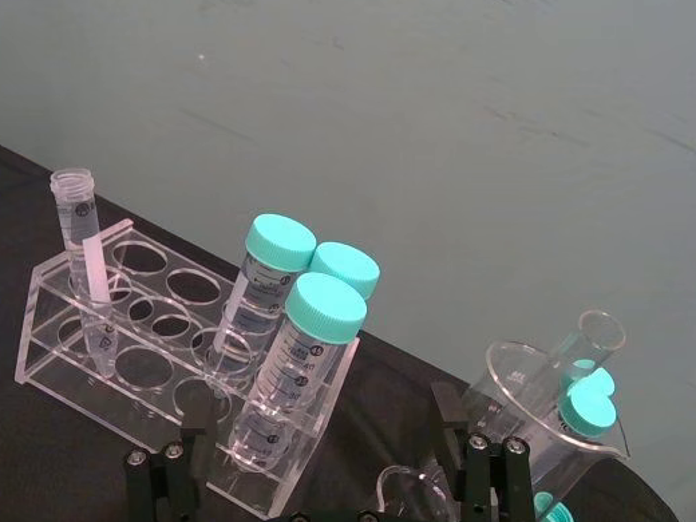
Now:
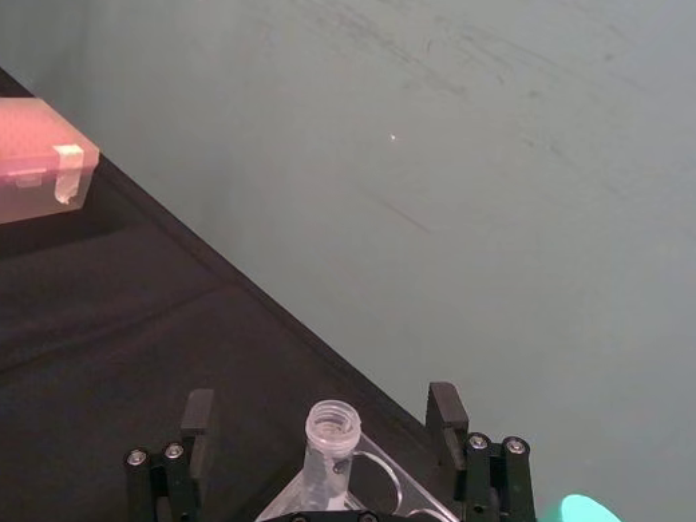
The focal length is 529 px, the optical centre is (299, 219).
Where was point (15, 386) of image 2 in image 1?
out of view
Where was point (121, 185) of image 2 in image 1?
out of view
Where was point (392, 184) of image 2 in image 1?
[209, 100]
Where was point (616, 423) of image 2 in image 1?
[424, 270]
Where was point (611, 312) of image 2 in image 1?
[403, 177]
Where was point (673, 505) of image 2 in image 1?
[473, 323]
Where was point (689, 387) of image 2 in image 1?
[468, 225]
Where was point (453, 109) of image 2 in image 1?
[247, 21]
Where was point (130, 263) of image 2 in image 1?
out of view
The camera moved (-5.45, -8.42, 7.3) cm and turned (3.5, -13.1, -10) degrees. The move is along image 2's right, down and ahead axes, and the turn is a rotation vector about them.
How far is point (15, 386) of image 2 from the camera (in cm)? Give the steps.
Same point in image 1: out of view, so can't triangulate
Estimated depth ≈ 27.1 cm
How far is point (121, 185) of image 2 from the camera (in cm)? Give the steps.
Same point in image 1: out of view, so can't triangulate
Estimated depth ≈ 46.4 cm
